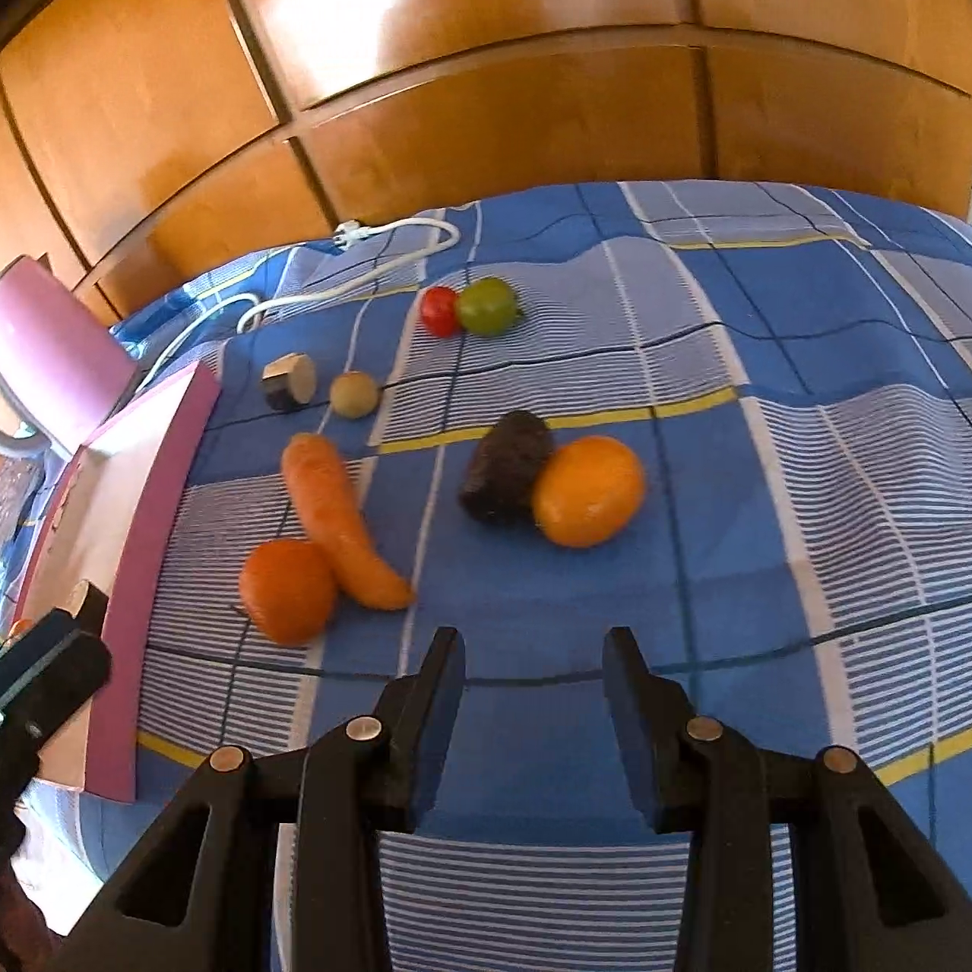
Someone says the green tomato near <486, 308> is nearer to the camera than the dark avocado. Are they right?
no
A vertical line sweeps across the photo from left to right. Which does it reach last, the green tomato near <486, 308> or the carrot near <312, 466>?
the green tomato
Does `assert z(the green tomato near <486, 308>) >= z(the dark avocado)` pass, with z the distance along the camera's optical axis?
yes
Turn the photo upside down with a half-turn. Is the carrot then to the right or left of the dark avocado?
right
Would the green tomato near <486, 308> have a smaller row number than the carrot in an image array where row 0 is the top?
yes
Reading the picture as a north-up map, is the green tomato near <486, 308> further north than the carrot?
yes
